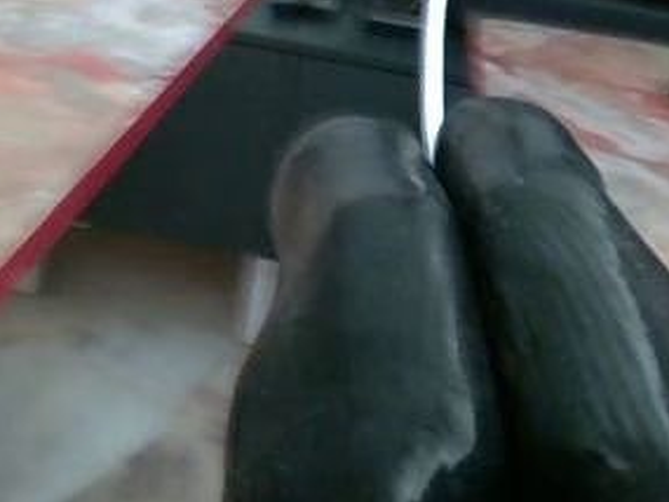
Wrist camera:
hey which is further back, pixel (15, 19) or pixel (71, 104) pixel (15, 19)
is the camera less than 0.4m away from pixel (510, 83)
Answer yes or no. no
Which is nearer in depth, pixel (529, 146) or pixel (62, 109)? pixel (529, 146)
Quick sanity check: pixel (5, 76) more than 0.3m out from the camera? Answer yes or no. yes
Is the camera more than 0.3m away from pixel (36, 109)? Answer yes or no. yes
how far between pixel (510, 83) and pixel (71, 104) roughly 0.343m
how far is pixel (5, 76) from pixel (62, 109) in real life roughly 0.059m
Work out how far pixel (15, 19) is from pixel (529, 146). roughly 0.653m
